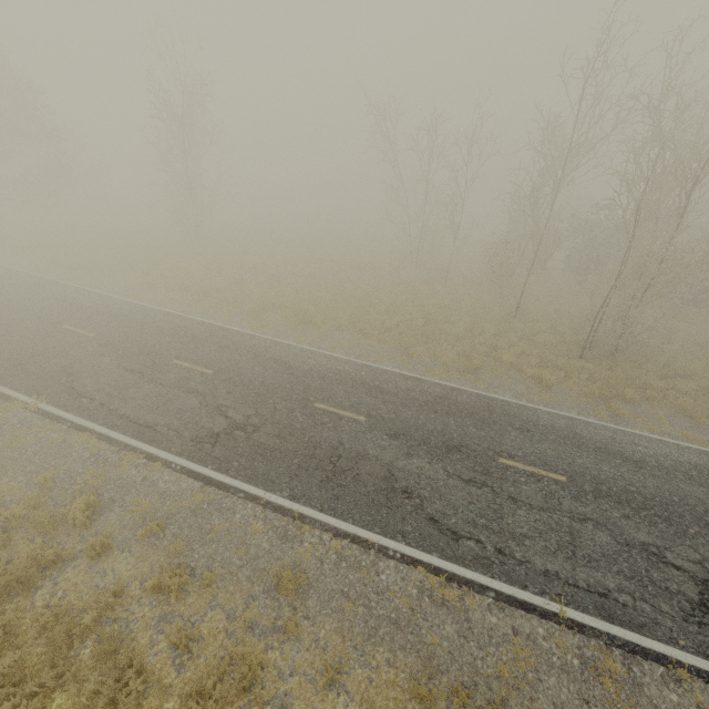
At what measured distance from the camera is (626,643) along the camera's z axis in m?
6.56

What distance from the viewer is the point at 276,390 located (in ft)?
40.0

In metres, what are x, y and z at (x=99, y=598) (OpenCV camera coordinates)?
(-4.60, 4.40, 6.39)

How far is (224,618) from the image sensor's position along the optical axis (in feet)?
21.2

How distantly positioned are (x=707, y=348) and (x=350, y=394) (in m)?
20.4

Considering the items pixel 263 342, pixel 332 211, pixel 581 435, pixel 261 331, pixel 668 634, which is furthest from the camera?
pixel 332 211

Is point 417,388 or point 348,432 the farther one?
point 417,388

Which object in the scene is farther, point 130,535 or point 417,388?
point 417,388

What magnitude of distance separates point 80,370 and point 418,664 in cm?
1317

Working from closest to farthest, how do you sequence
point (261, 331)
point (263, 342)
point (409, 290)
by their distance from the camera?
point (263, 342) → point (261, 331) → point (409, 290)

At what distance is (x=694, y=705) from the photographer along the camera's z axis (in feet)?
19.5

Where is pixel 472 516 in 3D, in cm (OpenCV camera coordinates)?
(283, 390, 852)

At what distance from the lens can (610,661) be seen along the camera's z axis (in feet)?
20.5

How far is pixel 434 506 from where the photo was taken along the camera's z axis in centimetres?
868

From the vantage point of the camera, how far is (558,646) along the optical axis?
256 inches

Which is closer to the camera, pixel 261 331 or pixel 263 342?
pixel 263 342

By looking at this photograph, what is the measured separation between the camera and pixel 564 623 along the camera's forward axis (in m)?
6.80

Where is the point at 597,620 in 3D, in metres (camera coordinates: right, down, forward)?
(4.67, 5.12, 6.81)

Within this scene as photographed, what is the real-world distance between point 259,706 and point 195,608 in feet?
6.69

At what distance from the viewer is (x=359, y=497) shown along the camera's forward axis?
8.73 m

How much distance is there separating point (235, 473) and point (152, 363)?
6.42 metres

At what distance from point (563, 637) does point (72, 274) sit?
2719 cm
